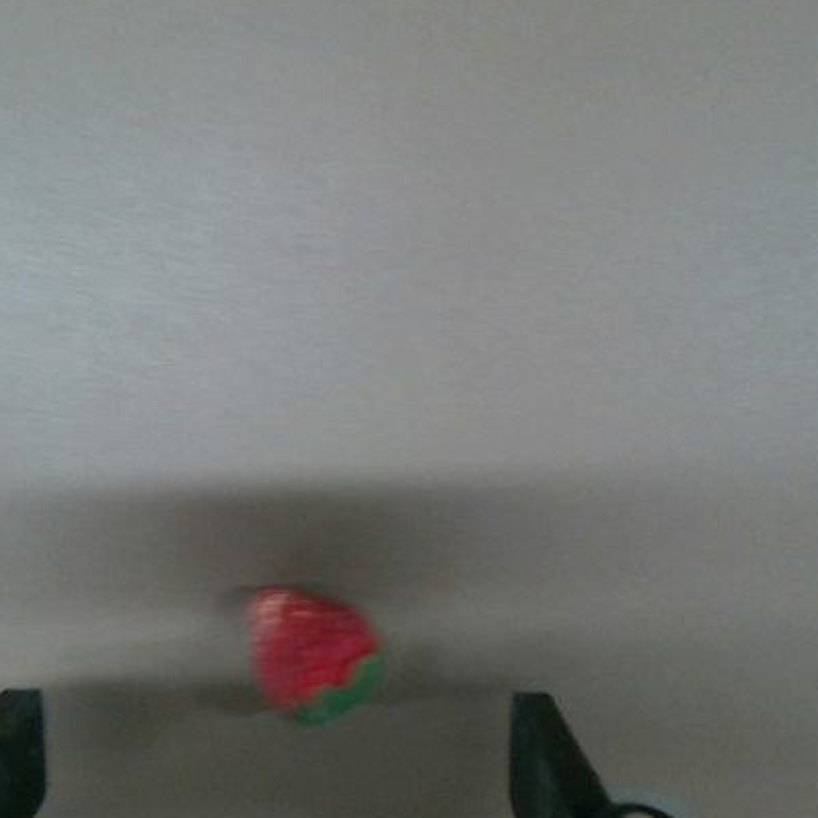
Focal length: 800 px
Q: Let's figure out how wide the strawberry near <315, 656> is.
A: 0.032 metres.
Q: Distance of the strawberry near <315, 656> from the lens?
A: 0.195 metres.
